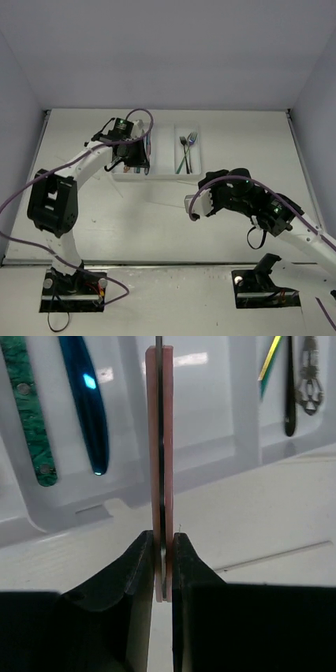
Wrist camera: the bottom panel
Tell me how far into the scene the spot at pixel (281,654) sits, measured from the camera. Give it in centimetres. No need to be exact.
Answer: Approximately 3 centimetres.
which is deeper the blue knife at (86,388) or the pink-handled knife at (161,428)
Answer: The blue knife.
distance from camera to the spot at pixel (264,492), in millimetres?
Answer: Approximately 283 millimetres.
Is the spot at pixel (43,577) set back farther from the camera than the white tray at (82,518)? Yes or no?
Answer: Yes.
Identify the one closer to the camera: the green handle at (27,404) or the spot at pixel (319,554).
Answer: The green handle at (27,404).
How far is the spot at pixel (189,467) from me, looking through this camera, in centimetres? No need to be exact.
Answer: Approximately 24 centimetres.
